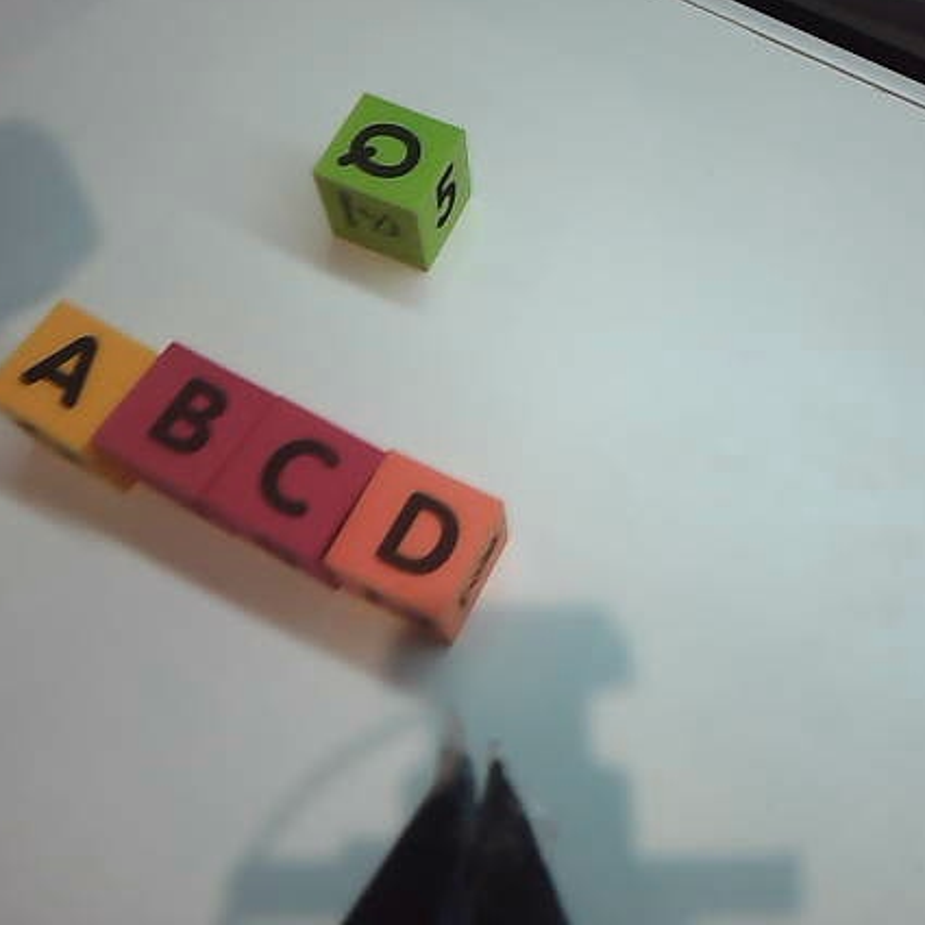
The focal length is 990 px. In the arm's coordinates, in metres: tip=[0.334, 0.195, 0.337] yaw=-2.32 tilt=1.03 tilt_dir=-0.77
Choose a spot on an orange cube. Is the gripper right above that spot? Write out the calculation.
Orange cube: at (421, 536)
Where the gripper would land: (521, 884)
Error right in the image ≈ -0.042 m
Error up in the image ≈ 0.114 m
Image right, in the arm's axes = (cos(yaw), sin(yaw)) = (cos(-2.32), sin(-2.32)) = (-0.681, -0.732)
Image up, in the arm's axes = (-sin(yaw), cos(yaw)) = (0.732, -0.681)
Move = error right × image right + error up × image up = -0.042 × (-0.681, -0.732) + 0.114 × (0.732, -0.681) = (0.112, -0.047) m
New position = tip + move = (0.334, 0.195) + (0.112, -0.047) = (0.446, 0.148) m
Distance to move = √(0.112² + (-0.047)²) = 0.121 m
Lined up (within 0.02 m)? 0.121 ≥ 0.02, so no
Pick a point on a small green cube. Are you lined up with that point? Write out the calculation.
Small green cube: at (395, 177)
Where the gripper would land: (521, 884)
Error right in the image ≈ -0.067 m
Error up in the image ≈ 0.278 m
Image right, in the arm's axes = (cos(yaw), sin(yaw)) = (cos(-2.32), sin(-2.32)) = (-0.681, -0.732)
Image up, in the arm's axes = (-sin(yaw), cos(yaw)) = (0.732, -0.681)
Move = error right × image right + error up × image up = -0.067 × (-0.681, -0.732) + 0.278 × (0.732, -0.681) = (0.249, -0.140) m
New position = tip + move = (0.334, 0.195) + (0.249, -0.140) = (0.583, 0.055) m
Distance to move = √(0.249² + (-0.140)²) = 0.286 m
Lined up (within 0.02 m)? 0.286 ≥ 0.02, so no
